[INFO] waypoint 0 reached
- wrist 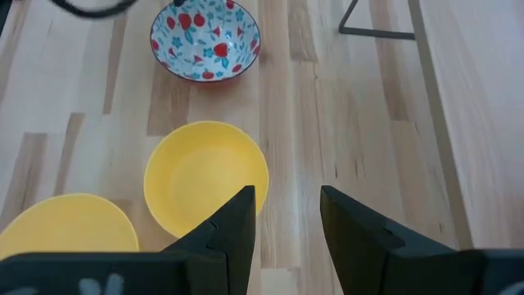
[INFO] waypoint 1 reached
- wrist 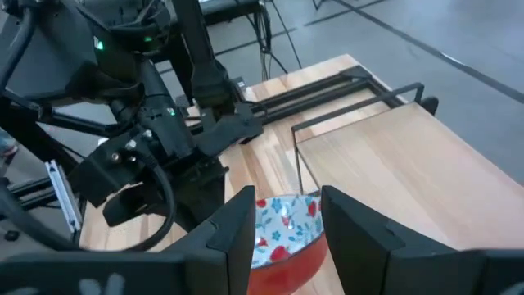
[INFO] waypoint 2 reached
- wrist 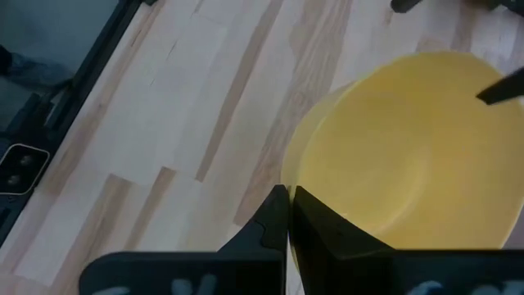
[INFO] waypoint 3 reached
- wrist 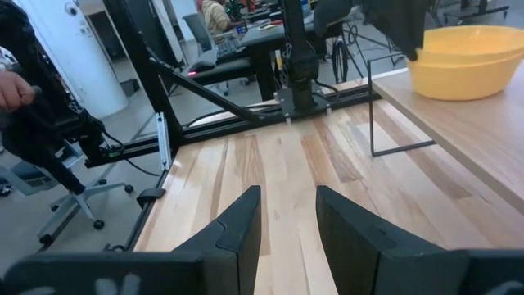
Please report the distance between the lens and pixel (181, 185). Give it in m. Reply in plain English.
Estimated at 0.569 meters.
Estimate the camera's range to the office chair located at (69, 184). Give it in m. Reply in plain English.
Its depth is about 1.741 meters.
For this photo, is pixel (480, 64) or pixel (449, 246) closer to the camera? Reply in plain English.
Pixel (480, 64) sits closer.
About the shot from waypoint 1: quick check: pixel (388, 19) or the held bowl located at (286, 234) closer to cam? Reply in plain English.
Going with the held bowl located at (286, 234).
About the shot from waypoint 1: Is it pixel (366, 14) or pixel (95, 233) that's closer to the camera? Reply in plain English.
The nearer one is pixel (95, 233).
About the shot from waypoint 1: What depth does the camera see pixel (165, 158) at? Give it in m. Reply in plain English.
It's about 0.223 meters away.
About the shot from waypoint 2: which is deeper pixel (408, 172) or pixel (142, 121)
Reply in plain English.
It would be pixel (142, 121).
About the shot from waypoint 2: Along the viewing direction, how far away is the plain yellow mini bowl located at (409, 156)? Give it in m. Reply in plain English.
I'd estimate 0.154 meters.
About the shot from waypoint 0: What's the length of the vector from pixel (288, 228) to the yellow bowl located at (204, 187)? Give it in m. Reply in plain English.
Close to 0.103 meters.
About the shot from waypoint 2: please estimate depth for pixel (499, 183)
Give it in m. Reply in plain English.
Roughly 0.131 meters from the viewpoint.
